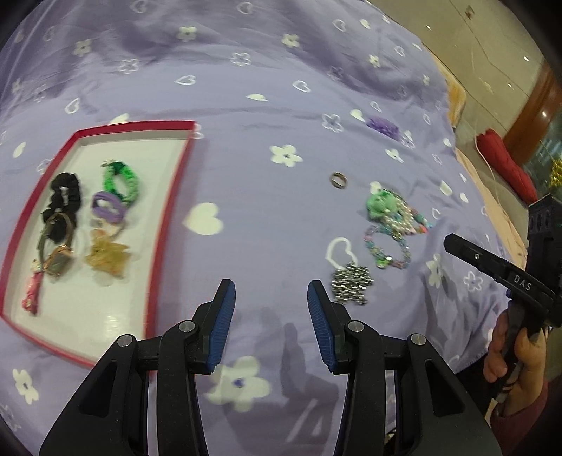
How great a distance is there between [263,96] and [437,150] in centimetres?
62.9

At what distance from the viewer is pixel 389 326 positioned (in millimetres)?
156

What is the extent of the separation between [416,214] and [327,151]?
0.544ft

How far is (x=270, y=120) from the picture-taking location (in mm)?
309

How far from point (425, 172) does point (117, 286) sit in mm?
535

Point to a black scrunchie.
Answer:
(65, 196)

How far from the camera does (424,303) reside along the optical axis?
17.8 cm

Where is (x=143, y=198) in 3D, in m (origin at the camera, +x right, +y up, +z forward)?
(-0.136, 0.034, 0.201)

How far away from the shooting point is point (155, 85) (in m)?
0.290

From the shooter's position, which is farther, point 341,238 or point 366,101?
point 366,101

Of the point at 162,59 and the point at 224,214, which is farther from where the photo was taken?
the point at 162,59

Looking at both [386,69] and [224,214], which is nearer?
[224,214]

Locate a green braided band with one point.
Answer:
[121, 180]

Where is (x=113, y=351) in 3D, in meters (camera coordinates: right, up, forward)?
(-0.058, -0.044, 0.054)

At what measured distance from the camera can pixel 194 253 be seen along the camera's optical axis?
0.592 ft

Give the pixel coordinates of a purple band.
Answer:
[106, 207]

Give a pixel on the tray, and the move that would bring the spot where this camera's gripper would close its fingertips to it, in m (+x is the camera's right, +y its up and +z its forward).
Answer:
[172, 196], offset (-0.094, 0.068, 0.062)

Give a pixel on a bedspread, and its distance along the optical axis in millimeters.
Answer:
(266,196), 234 millimeters

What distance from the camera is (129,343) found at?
61mm

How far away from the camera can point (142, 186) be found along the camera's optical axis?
21.0 cm

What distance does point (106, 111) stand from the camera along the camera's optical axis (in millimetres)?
254

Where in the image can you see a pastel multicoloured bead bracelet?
(386, 251)

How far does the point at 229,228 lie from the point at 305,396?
15.7cm
